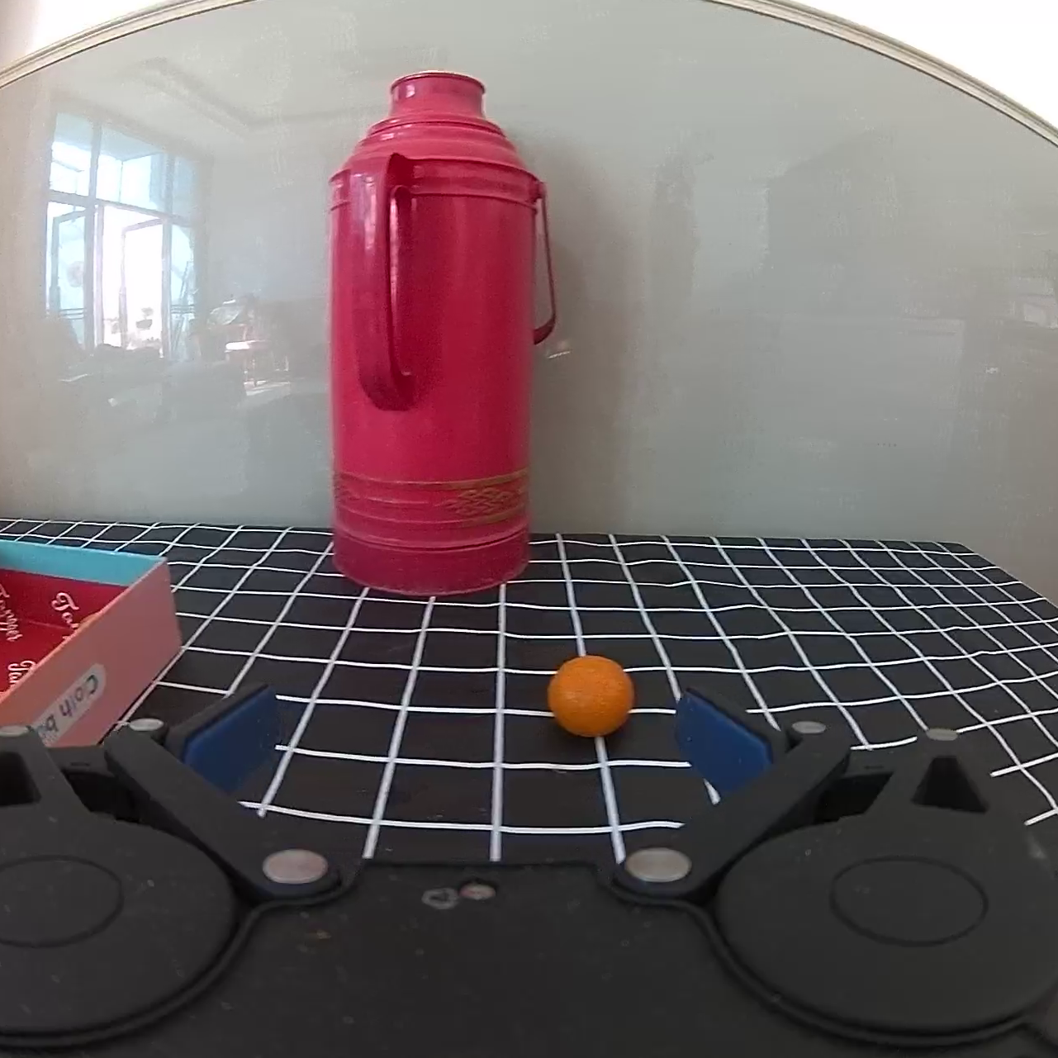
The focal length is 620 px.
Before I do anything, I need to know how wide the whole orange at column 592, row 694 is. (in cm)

around 3.9 cm

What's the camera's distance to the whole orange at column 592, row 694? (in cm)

around 26.2 cm

